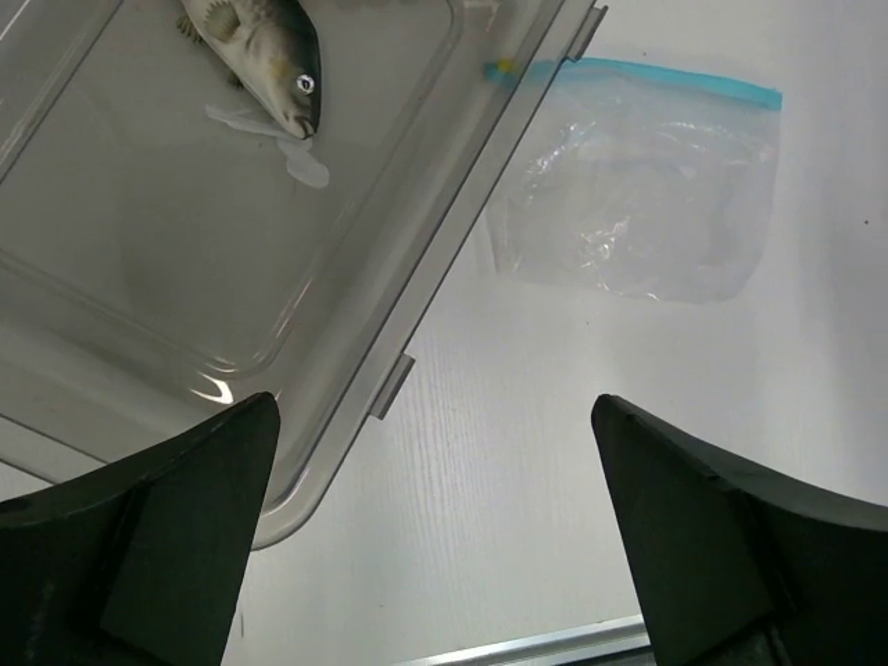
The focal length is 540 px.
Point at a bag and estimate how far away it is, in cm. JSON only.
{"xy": [632, 194], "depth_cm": 39.3}
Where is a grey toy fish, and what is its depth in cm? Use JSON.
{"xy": [271, 49], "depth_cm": 29.8}
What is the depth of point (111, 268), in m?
0.319
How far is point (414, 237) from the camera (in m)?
0.356
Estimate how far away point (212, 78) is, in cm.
33.2
